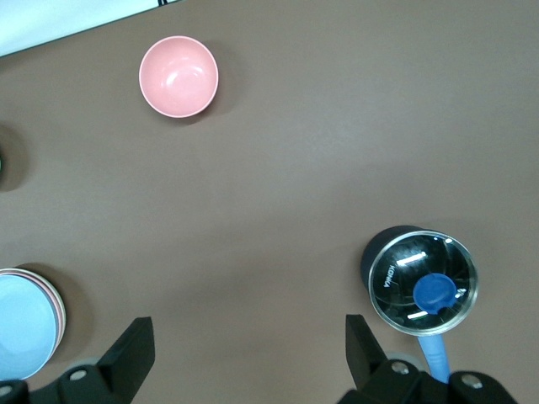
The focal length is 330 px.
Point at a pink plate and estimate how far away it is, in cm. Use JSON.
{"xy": [178, 75], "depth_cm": 59.1}
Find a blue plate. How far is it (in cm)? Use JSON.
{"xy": [29, 328], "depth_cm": 61.5}
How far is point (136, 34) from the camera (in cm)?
59.4
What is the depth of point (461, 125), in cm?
57.2
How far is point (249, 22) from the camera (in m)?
0.579
